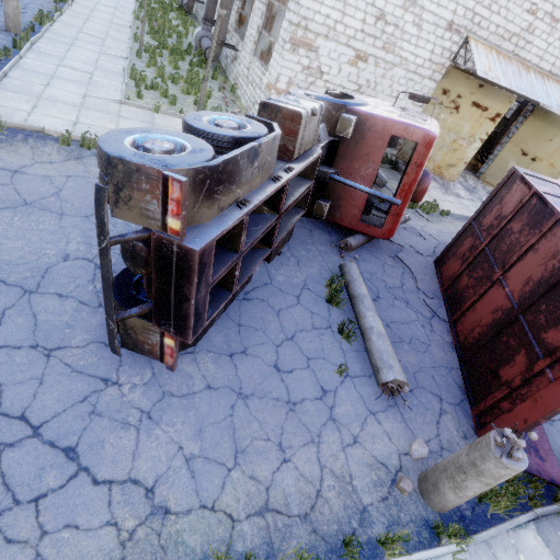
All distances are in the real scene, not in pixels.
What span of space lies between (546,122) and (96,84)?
61.0 ft

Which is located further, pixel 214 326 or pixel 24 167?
pixel 24 167

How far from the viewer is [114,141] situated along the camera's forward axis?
3620 millimetres

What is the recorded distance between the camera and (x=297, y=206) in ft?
25.6

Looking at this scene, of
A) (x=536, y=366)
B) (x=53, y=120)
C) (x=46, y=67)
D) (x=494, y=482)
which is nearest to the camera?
(x=494, y=482)

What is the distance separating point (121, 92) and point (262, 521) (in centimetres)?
1220

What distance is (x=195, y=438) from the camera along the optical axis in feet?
14.6

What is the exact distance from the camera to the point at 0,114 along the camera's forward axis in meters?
7.77

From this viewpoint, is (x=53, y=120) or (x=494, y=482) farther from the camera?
(x=53, y=120)

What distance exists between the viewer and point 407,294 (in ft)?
28.0

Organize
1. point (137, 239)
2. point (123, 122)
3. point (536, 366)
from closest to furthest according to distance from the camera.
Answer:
point (137, 239), point (536, 366), point (123, 122)

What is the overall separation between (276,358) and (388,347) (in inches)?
79.7

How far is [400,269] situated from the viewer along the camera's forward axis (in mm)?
9291

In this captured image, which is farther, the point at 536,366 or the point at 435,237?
the point at 435,237

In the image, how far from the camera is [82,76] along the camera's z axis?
36.0 ft

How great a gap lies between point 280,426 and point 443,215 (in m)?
11.2

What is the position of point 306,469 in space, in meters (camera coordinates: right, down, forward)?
(0.33, 2.40, 4.71)

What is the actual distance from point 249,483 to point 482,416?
4.20 m

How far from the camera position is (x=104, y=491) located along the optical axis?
3.75 m

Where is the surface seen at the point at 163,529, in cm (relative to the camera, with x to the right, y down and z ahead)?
(-119, 252, 373)

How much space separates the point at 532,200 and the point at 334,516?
6841mm

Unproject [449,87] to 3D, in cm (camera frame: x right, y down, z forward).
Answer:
(669, -764, 1353)

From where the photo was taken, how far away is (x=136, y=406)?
175 inches
